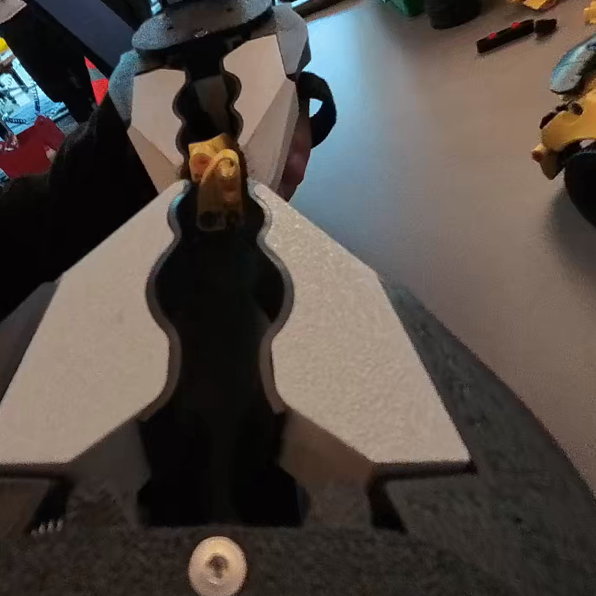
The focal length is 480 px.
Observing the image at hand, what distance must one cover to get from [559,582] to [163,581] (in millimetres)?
42

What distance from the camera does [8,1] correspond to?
1814mm

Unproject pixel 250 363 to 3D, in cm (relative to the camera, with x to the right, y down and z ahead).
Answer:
(-2.6, 3.0, 23.9)

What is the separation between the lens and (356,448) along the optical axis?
0.070 m

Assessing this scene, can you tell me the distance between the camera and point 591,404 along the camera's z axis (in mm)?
189

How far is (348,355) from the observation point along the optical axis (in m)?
0.083

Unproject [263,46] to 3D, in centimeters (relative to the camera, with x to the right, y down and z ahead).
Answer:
(-1.6, -10.9, 19.5)

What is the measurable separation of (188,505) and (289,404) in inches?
5.60

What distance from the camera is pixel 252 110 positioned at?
16.7 centimetres

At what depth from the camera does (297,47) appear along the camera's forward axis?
190 mm

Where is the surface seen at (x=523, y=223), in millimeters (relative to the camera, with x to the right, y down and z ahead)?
(107, -39, 253)

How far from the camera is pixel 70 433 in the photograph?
66mm

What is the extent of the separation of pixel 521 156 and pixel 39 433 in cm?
29.1

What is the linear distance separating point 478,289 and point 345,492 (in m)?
0.190

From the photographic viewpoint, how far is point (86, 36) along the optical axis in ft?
3.102

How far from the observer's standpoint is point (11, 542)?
5.5cm
